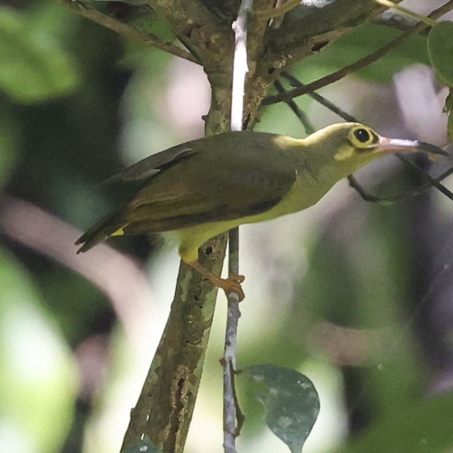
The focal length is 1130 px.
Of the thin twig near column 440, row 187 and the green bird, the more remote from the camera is the thin twig.
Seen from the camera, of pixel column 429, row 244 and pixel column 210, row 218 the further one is pixel column 429, row 244.
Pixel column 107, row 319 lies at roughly 31.3 in from the camera.
